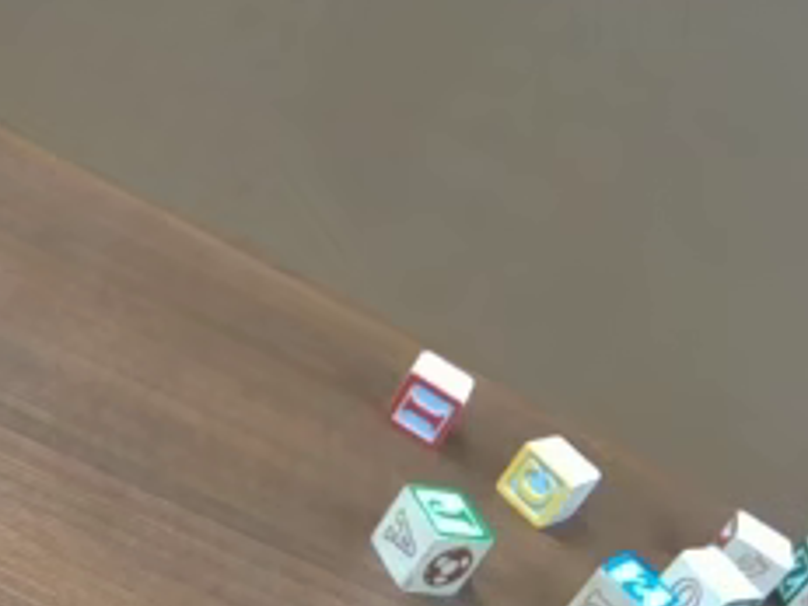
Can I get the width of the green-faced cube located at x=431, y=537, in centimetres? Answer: 4.0 centimetres
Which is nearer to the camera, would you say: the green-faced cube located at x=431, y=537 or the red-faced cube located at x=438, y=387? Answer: the green-faced cube
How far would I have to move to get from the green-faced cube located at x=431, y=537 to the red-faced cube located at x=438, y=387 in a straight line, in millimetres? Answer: 118 millimetres
